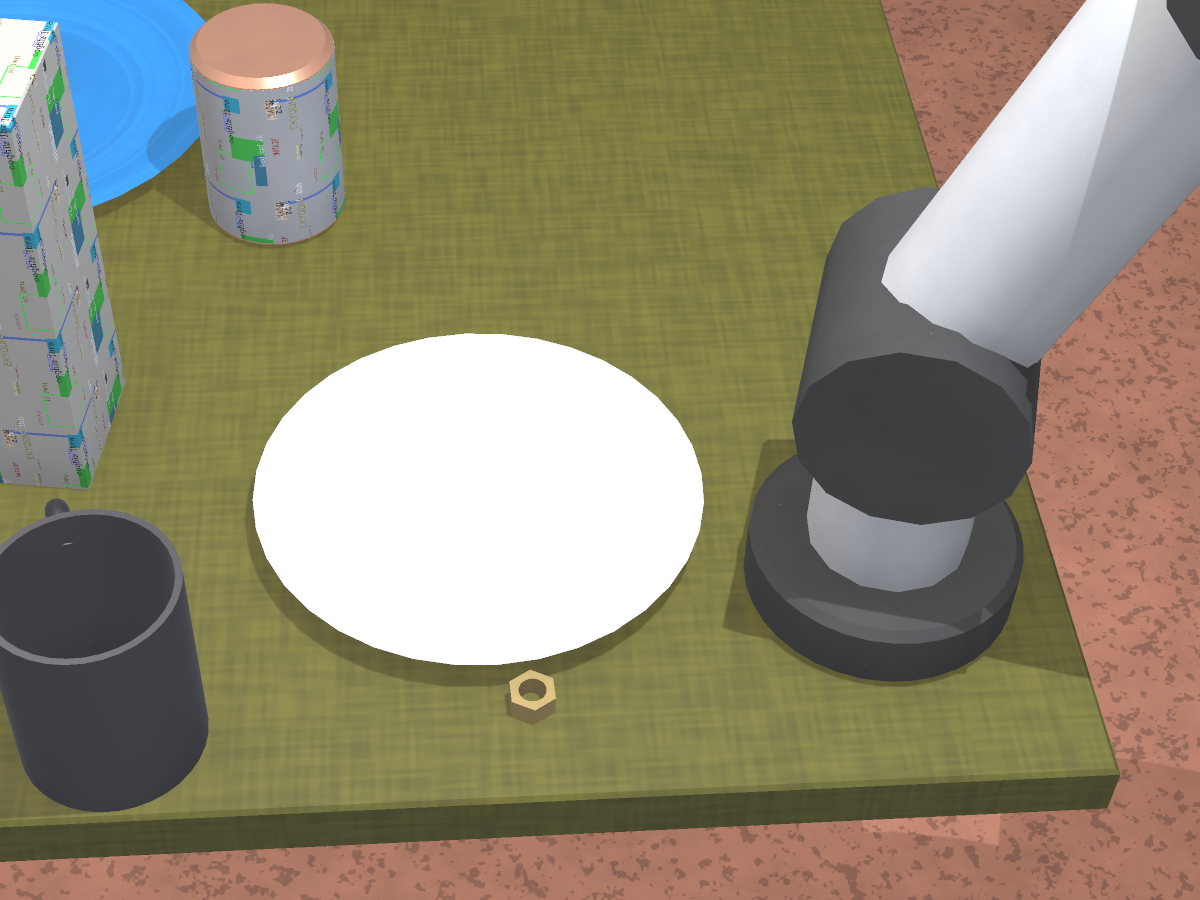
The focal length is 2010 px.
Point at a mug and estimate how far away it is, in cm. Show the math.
Position in the image: (113, 699)
Endpoints: (70, 511), (122, 809)
Apparent span = √((122 − 70)² + (809 − 511)²) = 303 px
Real span ≈ 12.7 cm
Depth = focal length × real span / apparent span = 2010 × 12.7 / 303 = 84.2 cm
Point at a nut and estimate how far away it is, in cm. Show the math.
Position in the image: (532, 686)
Endpoints: (532, 671), (532, 722)
Apparent span = 722 − 671 = 51 px
Real span ≈ 2.3 cm
Depth = focal length × real span / apparent span = 2010 × 2.3 / 51 = 90.6 cm
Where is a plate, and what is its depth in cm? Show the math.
Position in the image: (478, 499)
Endpoints: (253, 499), (703, 499)
Apparent span = 703 − 253 = 450 px
Real span ≈ 21.1 cm
Depth = focal length × real span / apparent span = 2010 × 21.1 / 450 = 94.2 cm
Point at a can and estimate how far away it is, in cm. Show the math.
Position in the image: (269, 122)
Endpoints: (199, 131), (338, 117)
Apparent span = √((338 − 199)² + (131 − 117)²) = 140 px
Real span ≈ 7.2 cm
Depth = focal length × real span / apparent span = 2010 × 7.2 / 140 = 103.4 cm
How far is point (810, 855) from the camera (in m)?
1.547
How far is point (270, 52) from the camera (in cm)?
102.5
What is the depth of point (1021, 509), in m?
0.974
